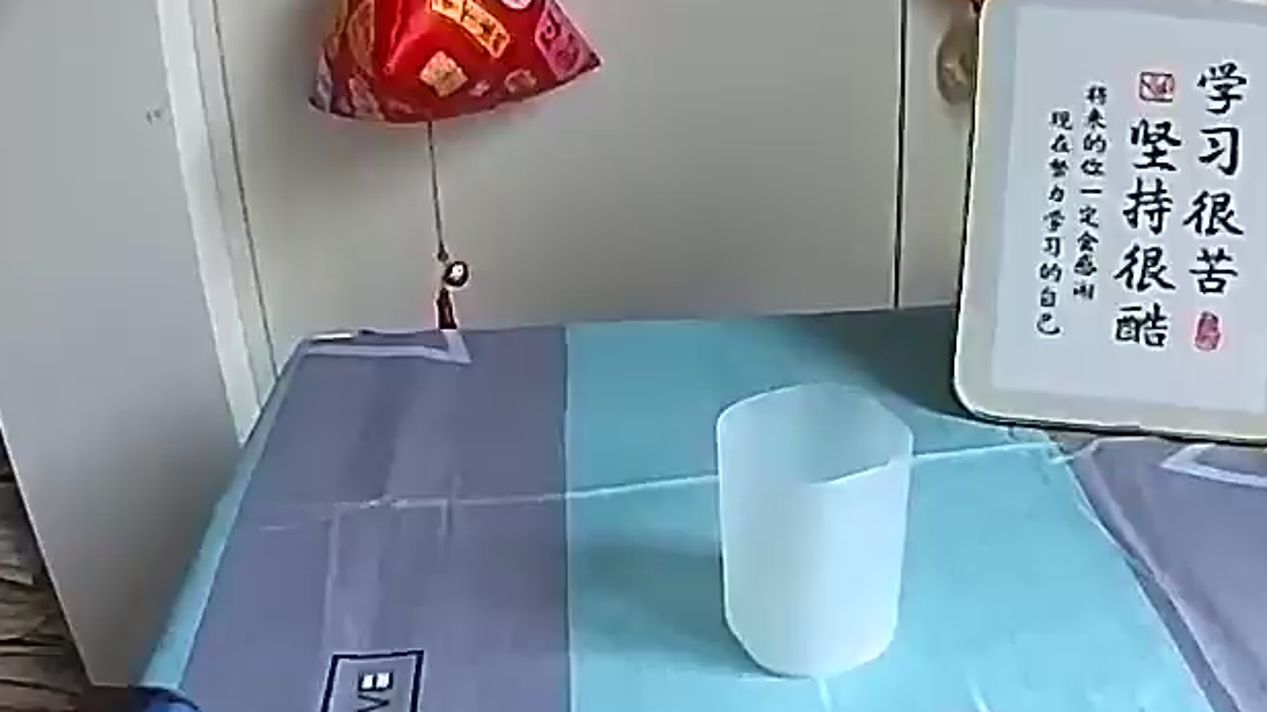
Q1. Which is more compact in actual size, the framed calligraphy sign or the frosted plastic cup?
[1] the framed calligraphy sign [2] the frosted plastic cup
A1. [2] the frosted plastic cup

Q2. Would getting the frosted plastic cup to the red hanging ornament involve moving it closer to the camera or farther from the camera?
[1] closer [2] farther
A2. [2] farther

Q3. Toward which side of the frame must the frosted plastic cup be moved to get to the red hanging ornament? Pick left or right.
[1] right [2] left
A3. [2] left

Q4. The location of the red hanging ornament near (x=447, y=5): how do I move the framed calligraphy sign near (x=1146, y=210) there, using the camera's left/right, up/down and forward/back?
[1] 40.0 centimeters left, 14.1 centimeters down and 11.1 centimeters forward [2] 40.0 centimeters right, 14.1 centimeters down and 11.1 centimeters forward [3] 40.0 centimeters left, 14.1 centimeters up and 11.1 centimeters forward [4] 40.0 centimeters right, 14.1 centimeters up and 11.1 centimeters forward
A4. [3] 40.0 centimeters left, 14.1 centimeters up and 11.1 centimeters forward

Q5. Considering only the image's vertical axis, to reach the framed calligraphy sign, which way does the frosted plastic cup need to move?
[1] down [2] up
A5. [2] up

